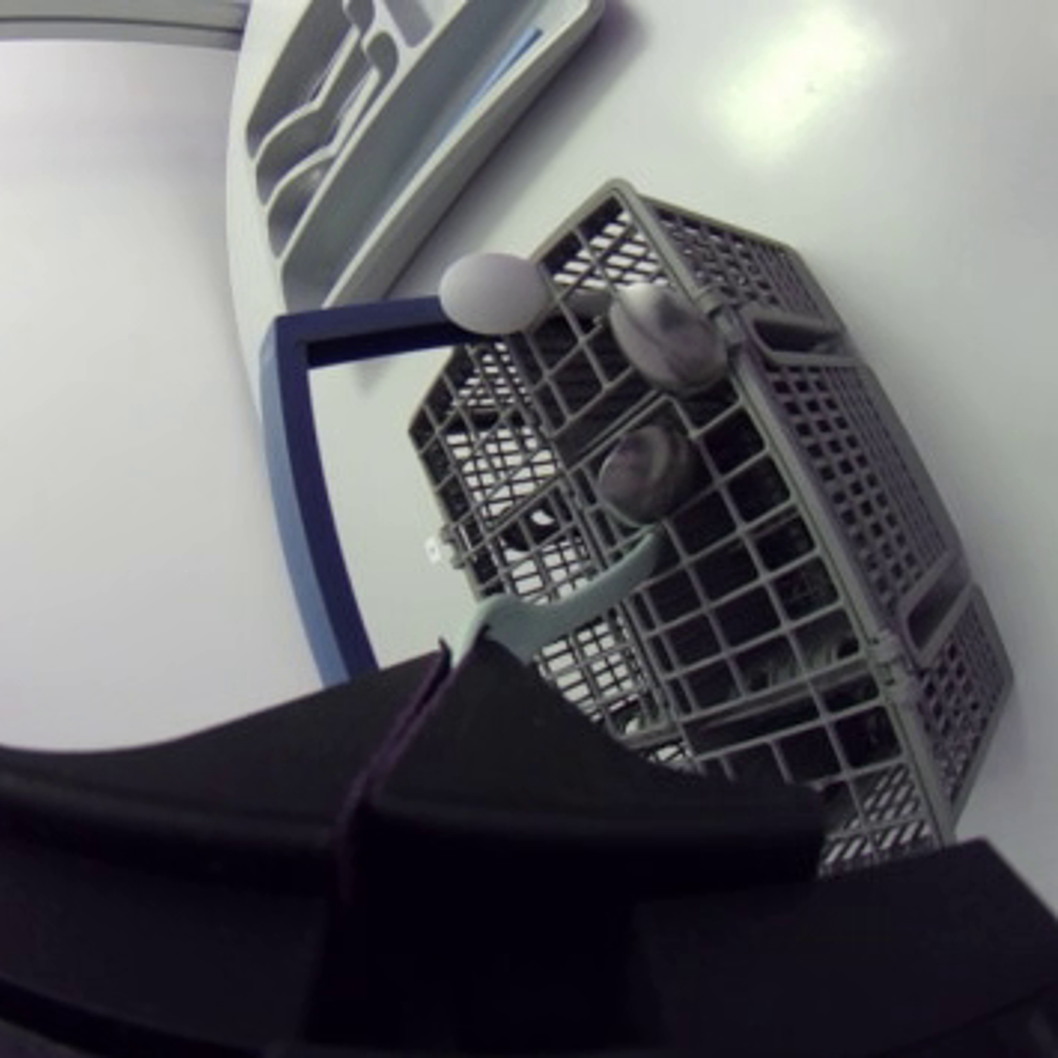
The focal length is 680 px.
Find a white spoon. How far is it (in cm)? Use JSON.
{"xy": [493, 290], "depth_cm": 20.8}
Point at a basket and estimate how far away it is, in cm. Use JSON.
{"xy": [809, 537], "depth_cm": 16.0}
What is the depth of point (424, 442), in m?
0.283
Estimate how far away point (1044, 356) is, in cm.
18.1
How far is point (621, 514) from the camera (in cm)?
17.5
